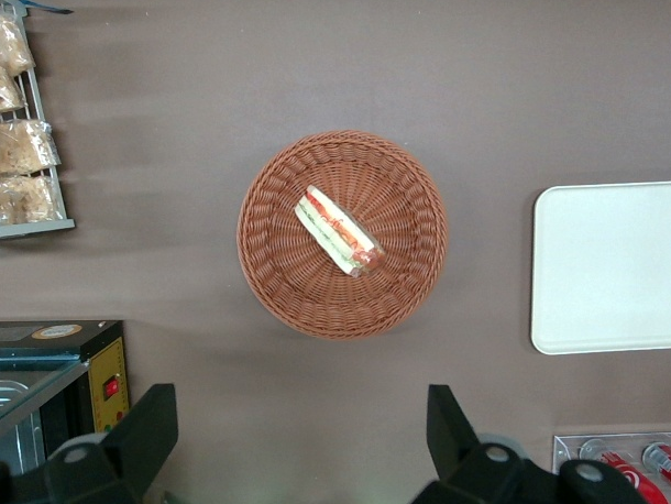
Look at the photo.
does the spot at pixel (7, 368) exceed 1000 millimeters in distance from the camera
=> nope
Given 300 millimeters, is the spot at pixel (122, 260) nearer the camera than that?
=> nope
How far away from the viewer does the spot at pixel (15, 30) sit? No need to be exact.
=> 532 millimeters
If I'm looking through this camera, how far away is the spot at pixel (50, 8)? No need to be exact.
=> 564 millimeters
Report the depth value at the spot at pixel (36, 303). No need to be exact.
=> 632 millimeters
How far does the camera sit from the spot at pixel (472, 2)? No need to be exact.
=> 581 millimeters
If you measured straight from the spot at pixel (161, 102) to the spot at pixel (36, 303) with a ruler, what would you get? No need to be exact.
=> 350 millimeters
